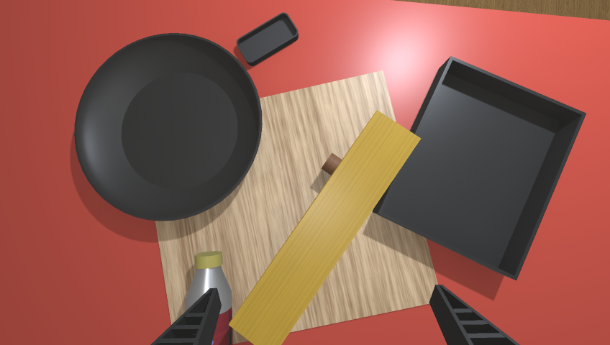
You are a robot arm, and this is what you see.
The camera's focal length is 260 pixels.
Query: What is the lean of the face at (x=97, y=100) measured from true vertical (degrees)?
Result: 49
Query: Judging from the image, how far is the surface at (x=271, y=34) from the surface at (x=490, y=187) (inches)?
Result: 13.3
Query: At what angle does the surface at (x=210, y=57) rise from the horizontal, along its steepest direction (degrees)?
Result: 37
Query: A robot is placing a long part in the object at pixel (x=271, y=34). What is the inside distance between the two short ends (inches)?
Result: 2.9
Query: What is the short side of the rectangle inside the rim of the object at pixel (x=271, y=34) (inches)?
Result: 1.4
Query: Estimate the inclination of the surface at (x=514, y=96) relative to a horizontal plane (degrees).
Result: 90
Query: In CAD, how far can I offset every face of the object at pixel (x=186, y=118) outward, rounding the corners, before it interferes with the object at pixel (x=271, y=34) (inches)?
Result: 0.8
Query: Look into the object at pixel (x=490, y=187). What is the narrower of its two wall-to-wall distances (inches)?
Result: 6.1
